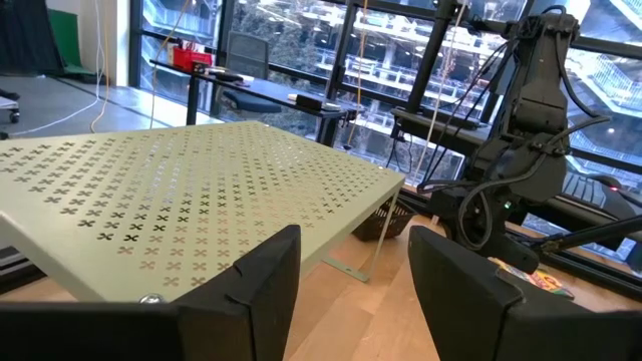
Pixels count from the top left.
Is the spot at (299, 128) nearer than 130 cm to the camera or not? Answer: No
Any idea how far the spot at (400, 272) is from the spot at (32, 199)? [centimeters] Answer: 42.1
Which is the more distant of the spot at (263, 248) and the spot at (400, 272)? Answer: spot at (400, 272)
